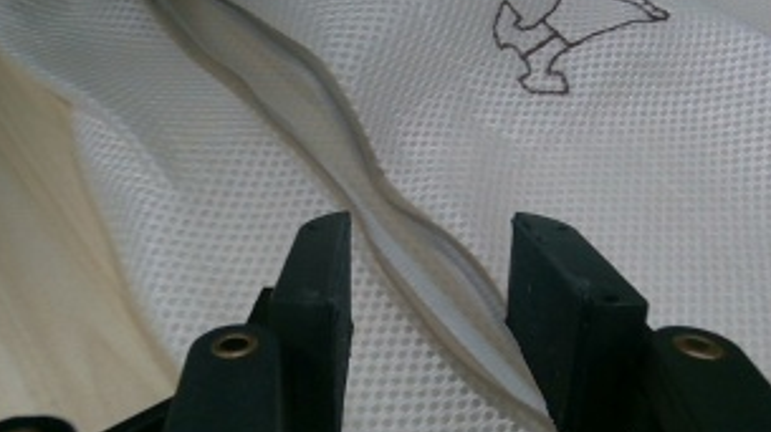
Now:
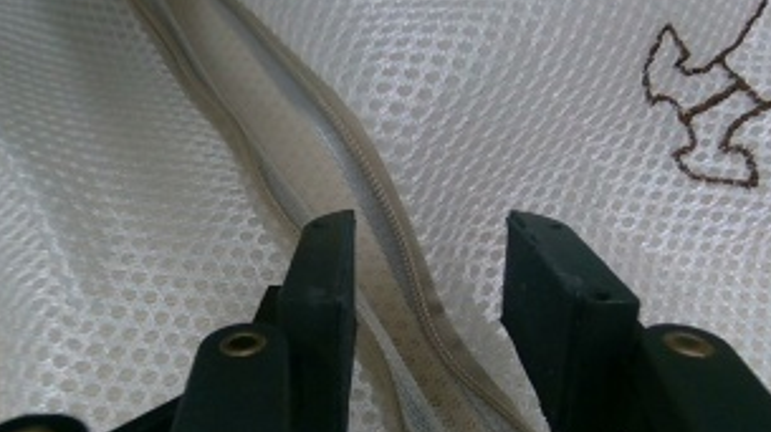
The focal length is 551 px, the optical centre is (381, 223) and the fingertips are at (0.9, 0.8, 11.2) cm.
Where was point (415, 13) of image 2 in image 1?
[350, 2]
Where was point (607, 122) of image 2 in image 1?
[474, 61]
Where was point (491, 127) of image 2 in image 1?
[402, 66]
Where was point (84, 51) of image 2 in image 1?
[125, 48]
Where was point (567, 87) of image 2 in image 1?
[445, 40]
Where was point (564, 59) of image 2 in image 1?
[441, 23]
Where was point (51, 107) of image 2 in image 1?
[116, 82]
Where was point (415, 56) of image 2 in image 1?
[352, 26]
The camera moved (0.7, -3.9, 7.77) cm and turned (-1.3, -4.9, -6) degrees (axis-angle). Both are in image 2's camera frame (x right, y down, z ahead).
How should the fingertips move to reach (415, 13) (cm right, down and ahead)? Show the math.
Same point in image 1: (350, 2)
Lens distortion: small, but the point shifts too little to triangulate reliably
Depth ≈ 13.6 cm
Right of the camera = (x - centre x) × depth / focal length = (415 - 381) × 13.6 / 551 = 0.8 cm
Down from the camera = (y - centre y) × depth / focal length = (13 - 223) × 13.6 / 551 = -5.2 cm
From the fingertips = (right, down, depth) - fingertips = (0.8, -5.2, 13.6) - (0.9, 0.8, 11.2) = (-0.1, -6.0, 2.4) cm
Between the fingers? no
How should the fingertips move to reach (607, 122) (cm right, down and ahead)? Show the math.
Same point in image 1: (474, 61)
Lens distortion: small
With the camera's turn undone = (474, 61) rotated by (1.3, 4.9, 6) degrees = (542, 57)
Parallax in x = 542 - 607 = -65 px
Pixels from centre = 542 - 381 = 161 px
Depth = (focal length × move right - pixels from centre × move ahead) / parallax = (551 × 0.7 - 161 × 7.77) / (-65) = (385.7 - 1250.97) / (-65) = -865.27 / (-65) = 13.3 cm
Right of the camera = (x - centre x) × depth / focal length = (607 - 381) × 13.3 / 551 = 5.5 cm
Down from the camera = (y - centre y) × depth / focal length = (122 - 223) × 13.3 / 551 = -2.4 cm
From the fingertips = (right, down, depth) - fingertips = (5.5, -2.4, 13.3) - (0.9, 0.8, 11.2) = (4.6, -3.2, 2.1) cm
Between the fingers? no
